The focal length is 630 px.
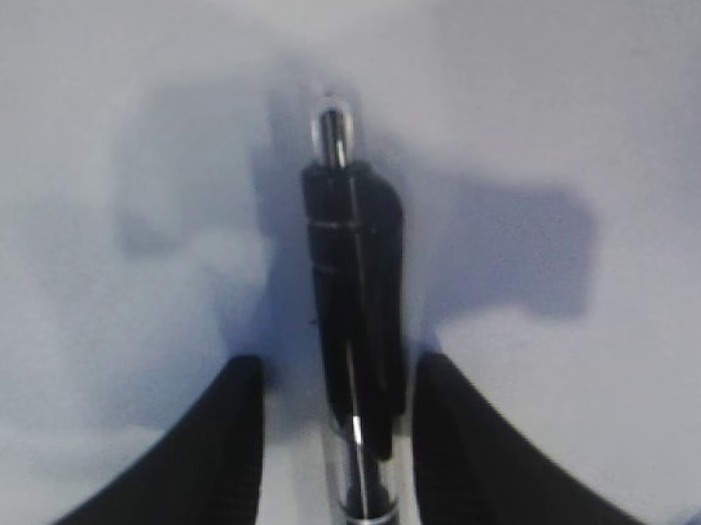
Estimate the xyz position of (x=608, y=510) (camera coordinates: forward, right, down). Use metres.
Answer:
(0.074, 0.029, 0.028)

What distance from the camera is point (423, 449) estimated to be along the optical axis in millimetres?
119

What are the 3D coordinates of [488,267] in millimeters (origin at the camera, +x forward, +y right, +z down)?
(114, 24, 1)

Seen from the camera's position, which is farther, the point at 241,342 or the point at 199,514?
the point at 241,342

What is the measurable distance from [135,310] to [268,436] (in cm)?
3.5

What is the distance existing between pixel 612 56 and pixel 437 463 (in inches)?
2.81

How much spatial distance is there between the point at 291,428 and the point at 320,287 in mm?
33

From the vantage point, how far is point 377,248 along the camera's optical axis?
102mm

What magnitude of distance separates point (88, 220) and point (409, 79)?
5.7 centimetres

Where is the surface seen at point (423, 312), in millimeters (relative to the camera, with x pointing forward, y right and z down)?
(116, 13, 9)

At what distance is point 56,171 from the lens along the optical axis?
0.101m

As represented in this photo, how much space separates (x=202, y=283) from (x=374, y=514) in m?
0.053

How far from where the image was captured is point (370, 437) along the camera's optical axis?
4.51 inches

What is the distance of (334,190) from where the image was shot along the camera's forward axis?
3.87 inches

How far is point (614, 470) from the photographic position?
133 millimetres

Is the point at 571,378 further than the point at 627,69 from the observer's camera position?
Yes

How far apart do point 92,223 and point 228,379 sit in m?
0.035

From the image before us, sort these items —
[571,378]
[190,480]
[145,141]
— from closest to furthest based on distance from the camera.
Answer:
1. [190,480]
2. [145,141]
3. [571,378]

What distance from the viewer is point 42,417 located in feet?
0.388

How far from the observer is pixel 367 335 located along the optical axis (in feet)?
0.353

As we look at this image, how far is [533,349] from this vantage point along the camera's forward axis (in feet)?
0.396

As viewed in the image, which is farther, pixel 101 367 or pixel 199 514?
pixel 101 367

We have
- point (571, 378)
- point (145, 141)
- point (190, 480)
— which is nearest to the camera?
point (190, 480)
